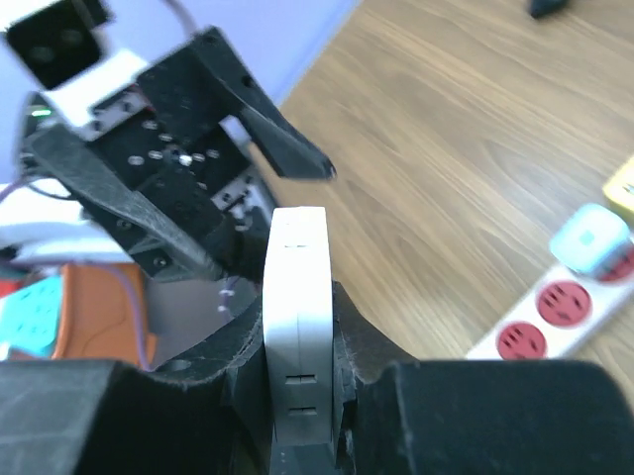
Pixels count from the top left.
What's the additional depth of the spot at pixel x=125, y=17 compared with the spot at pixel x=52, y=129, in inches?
14 inches

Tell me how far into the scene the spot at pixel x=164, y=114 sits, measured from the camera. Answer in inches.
9 inches

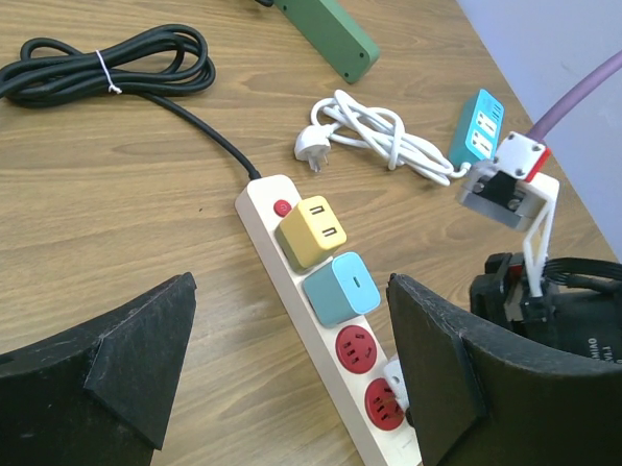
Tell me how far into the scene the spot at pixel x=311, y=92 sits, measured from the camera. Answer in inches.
18 inches

